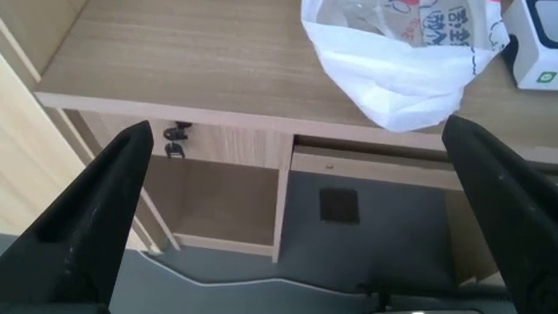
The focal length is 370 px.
Operator: Need depth of pixel (143, 220) from the camera. Measure in m. Round it.
Robot: 0.85
Operator: Which is at a greater distance from the camera, pixel (128, 25) or pixel (307, 252)?
Robot: pixel (307, 252)
Operator: Is pixel (239, 257) more remote from the camera than pixel (104, 273)? Write 1 for yes and 0 for no.
Robot: 1
